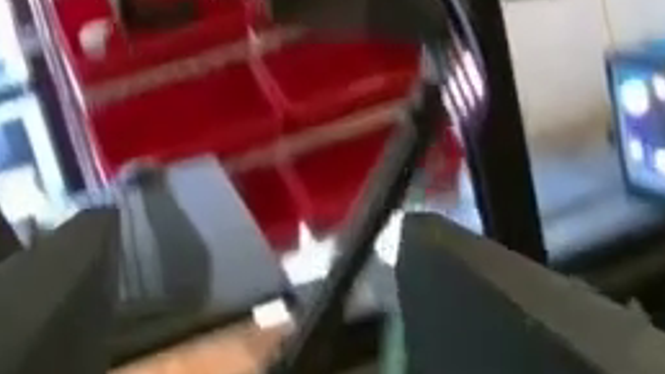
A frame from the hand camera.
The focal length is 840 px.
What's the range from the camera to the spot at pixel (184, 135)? About 236.4 cm from the camera.
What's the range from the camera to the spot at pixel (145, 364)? About 73.2 cm from the camera.
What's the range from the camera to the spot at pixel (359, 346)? About 65.9 cm from the camera.
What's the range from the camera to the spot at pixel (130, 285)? About 102.4 cm from the camera.
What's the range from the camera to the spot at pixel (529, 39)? About 313.1 cm from the camera.
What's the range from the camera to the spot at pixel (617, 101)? About 282.1 cm from the camera.
